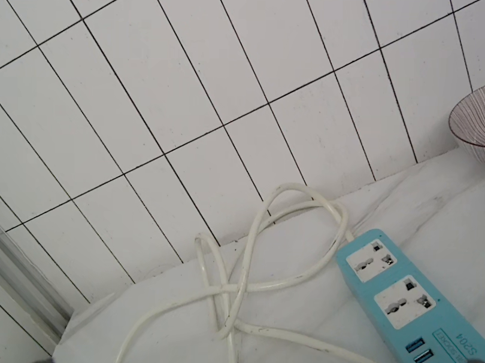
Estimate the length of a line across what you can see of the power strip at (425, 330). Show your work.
True span ≈ 4.9 cm
Opposite edges: (392, 352), (457, 310)
Apparent span = √((457 - 392)² + (352 - 310)²) = 77 px
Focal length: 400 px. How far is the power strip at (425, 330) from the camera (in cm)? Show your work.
Depth = focal length × true span / apparent span = 400 × 4.9 / 77 = 25.5 cm
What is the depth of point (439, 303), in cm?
27.1
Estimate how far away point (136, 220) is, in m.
0.501
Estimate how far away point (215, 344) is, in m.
0.367
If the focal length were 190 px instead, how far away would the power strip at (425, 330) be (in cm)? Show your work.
Depth = focal length × true span / apparent span = 190 × 4.9 / 77 = 12.1 cm
